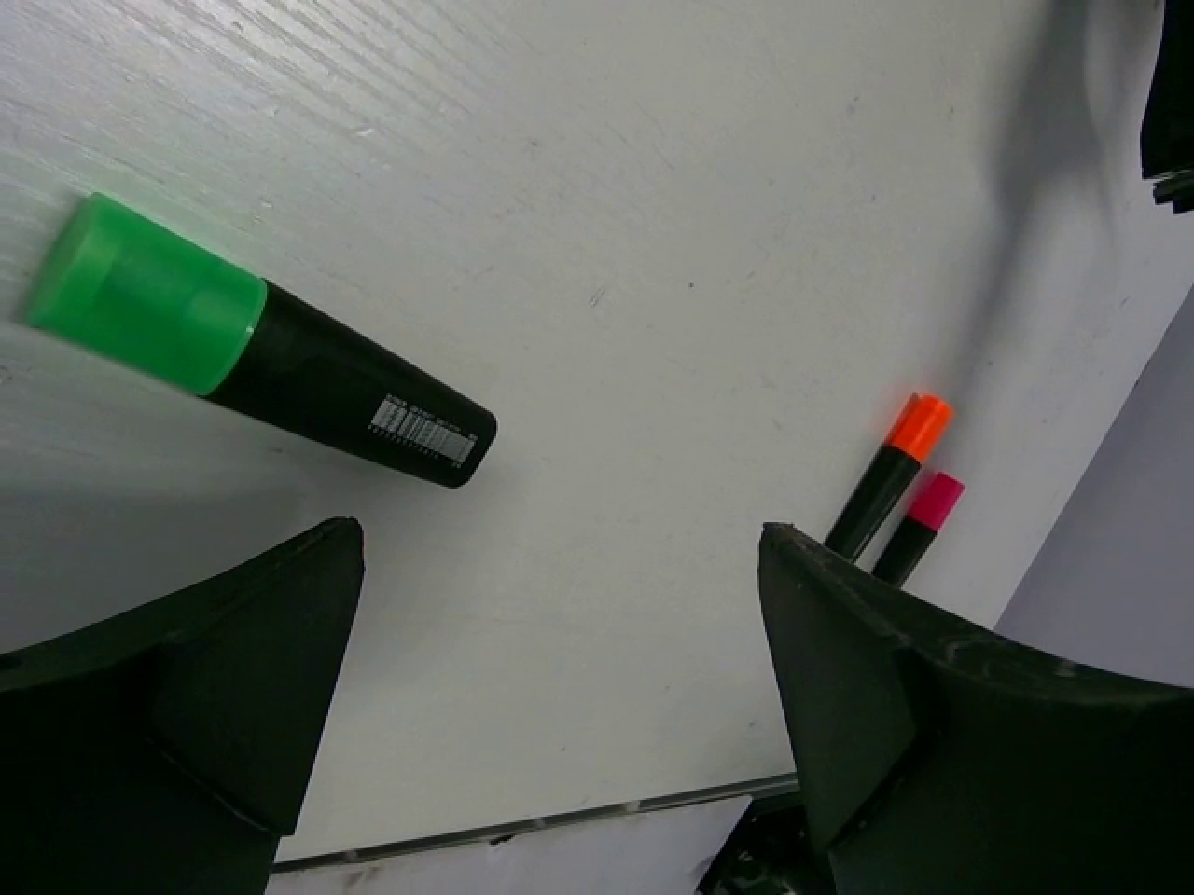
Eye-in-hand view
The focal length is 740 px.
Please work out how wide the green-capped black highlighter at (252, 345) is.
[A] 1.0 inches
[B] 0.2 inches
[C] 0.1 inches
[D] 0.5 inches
[A] 1.0 inches
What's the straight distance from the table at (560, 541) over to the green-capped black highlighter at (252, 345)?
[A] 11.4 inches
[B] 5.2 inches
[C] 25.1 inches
[B] 5.2 inches
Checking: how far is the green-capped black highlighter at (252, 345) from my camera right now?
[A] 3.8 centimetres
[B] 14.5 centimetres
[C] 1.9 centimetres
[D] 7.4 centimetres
[B] 14.5 centimetres
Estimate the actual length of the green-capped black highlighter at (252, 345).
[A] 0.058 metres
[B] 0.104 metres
[B] 0.104 metres
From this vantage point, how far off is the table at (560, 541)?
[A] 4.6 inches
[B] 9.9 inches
[B] 9.9 inches
